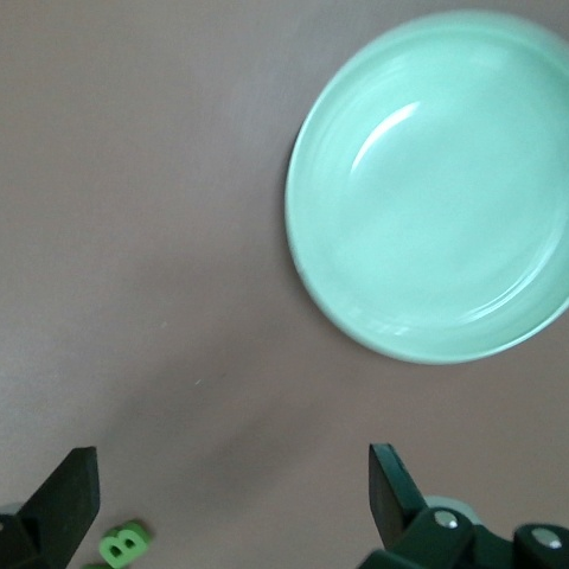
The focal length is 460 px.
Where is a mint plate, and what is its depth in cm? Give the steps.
Location: (455, 190)
Edge pixels: (341, 329), (568, 45)
Size in the image = sqrt((568 - 341)^2 + (329 - 45)^2) = 364 px
Real size ≈ 21.5 cm
Depth = focal length * real size / size in the image = 460 * 21.5 / 364 = 27.2 cm
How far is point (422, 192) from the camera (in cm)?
29.2
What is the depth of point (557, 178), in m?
0.288
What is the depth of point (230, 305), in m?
0.302
